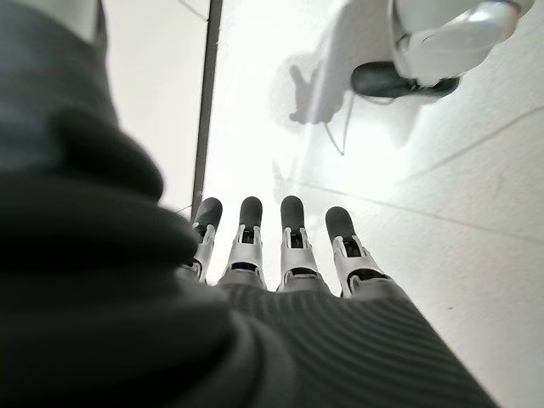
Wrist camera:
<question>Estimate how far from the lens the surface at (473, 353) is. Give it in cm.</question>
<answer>51.2 centimeters</answer>
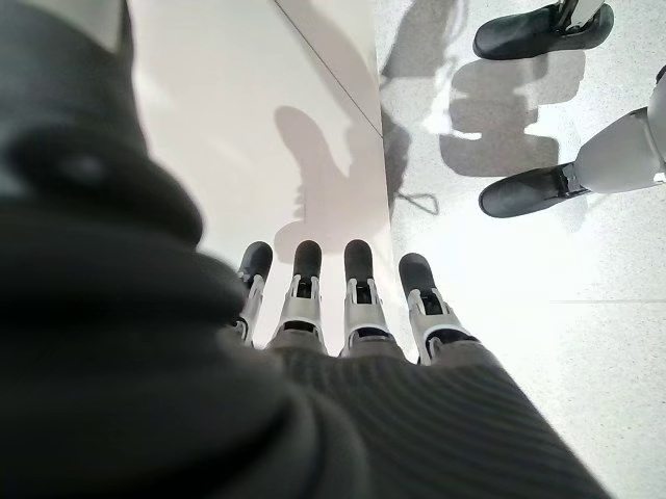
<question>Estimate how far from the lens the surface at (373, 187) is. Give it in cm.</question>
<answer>40.3 centimeters</answer>
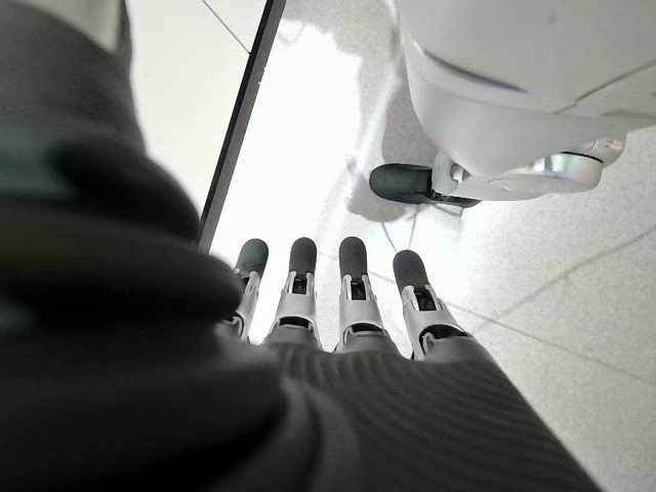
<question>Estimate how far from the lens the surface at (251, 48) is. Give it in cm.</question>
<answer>48.4 centimeters</answer>
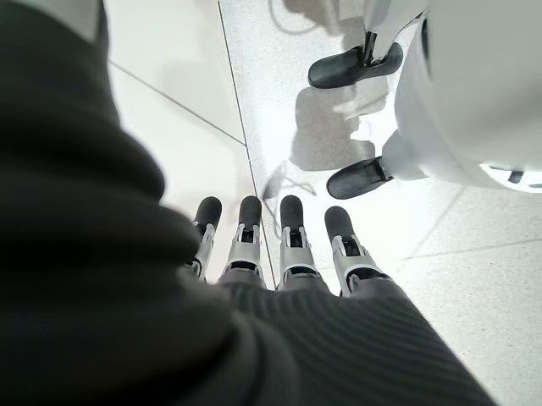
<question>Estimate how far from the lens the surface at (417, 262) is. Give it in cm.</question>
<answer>48.4 centimeters</answer>
